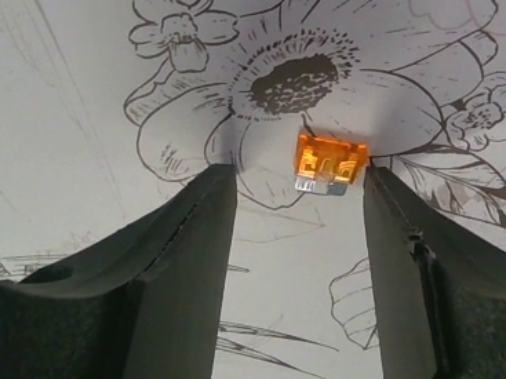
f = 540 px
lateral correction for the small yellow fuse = Right.
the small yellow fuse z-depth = 145 mm.
